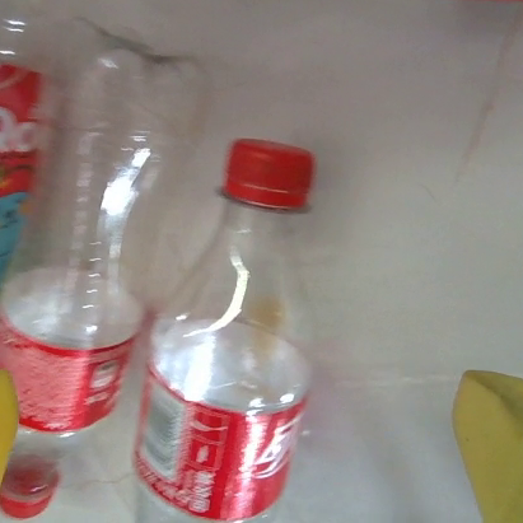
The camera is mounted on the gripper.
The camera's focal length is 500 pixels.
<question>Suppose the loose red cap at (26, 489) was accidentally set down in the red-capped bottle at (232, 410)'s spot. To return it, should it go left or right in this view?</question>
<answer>left</answer>
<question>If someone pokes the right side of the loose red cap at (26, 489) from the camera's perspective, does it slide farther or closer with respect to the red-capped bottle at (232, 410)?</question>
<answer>farther</answer>
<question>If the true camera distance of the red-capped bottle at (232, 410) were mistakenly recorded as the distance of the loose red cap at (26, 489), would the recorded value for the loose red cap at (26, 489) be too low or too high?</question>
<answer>too low</answer>
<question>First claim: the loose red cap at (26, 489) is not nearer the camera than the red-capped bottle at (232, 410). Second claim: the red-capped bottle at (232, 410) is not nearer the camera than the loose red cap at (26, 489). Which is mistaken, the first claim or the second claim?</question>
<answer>the second claim</answer>
